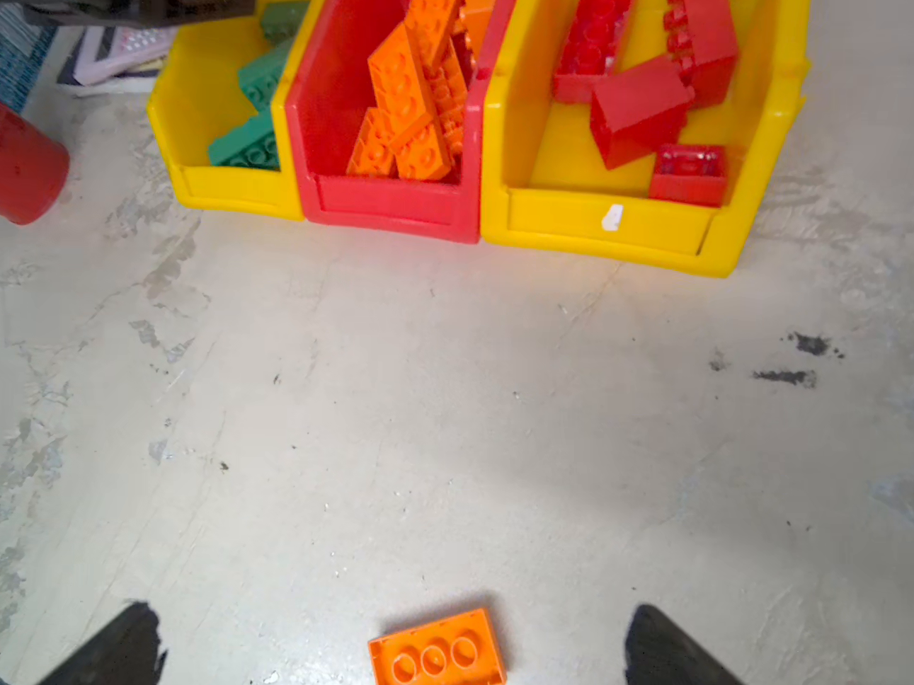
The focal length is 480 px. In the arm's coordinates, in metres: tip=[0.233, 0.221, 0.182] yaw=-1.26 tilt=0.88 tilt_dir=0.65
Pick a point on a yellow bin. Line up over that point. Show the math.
Yellow bin: pixel (553, 163)
Spot straight below the gripper: (510, 591)
Error right in the image ≈ 0.048 m
Error up in the image ≈ 0.223 m
Image right, in the arm's axes = (cos(yaw), sin(yaw)) = (cos(-1.26), sin(-1.26)) = (0.306, -0.952)
Image up, in the arm's axes = (-sin(yaw), cos(yaw)) = (0.952, 0.306)
Move = error right × image right + error up × image up = 0.048 × (0.306, -0.952) + 0.223 × (0.952, 0.306) = (0.227, 0.023) m
Target = tip + move = (0.233, 0.221) + (0.227, 0.023) = (0.460, 0.244) m
Distance to move = √(0.227² + 0.023²) = 0.228 m
Lined up before moving (within 0.02 m)? 0.228 ≥ 0.02, so no
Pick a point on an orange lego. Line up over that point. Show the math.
Orange lego: pixel (440, 662)
Spot straight below the gripper: (510, 591)
Error right in the image ≈ -0.036 m
Error up in the image ≈ -0.030 m
Image right, in the arm's axes = (cos(yaw), sin(yaw)) = (cos(-1.26), sin(-1.26)) = (0.306, -0.952)
Image up, in the arm's axes = (-sin(yaw), cos(yaw)) = (0.952, 0.306)
Move = error right × image right + error up × image up = -0.036 × (0.306, -0.952) + (-0.030) × (0.952, 0.306) = (-0.040, 0.025) m
Target = tip + move = (0.233, 0.221) + (-0.040, 0.025) = (0.193, 0.246) m
Distance to move = √((-0.040)² + 0.025²) = 0.047 m
Lined up before moving (within 0.02 m)? 0.047 ≥ 0.02, so no
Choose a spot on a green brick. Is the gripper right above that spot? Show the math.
Green brick: pixel (246, 148)
Spot straight below the gripper: (510, 591)
Error right in the image ≈ -0.162 m
Error up in the image ≈ 0.283 m
Image right, in the arm's axes = (cos(yaw), sin(yaw)) = (cos(-1.26), sin(-1.26)) = (0.306, -0.952)
Image up, in the arm's axes = (-sin(yaw), cos(yaw)) = (0.952, 0.306)
Move = error right × image right + error up × image up = -0.162 × (0.306, -0.952) + 0.283 × (0.952, 0.306) = (0.220, 0.241) m
Target = tip + move = (0.233, 0.221) + (0.220, 0.241) = (0.453, 0.462) m
Distance to move = √(0.220² + 0.241²) = 0.326 m
Lined up (within 0.02 m)? 0.326 ≥ 0.02, so no
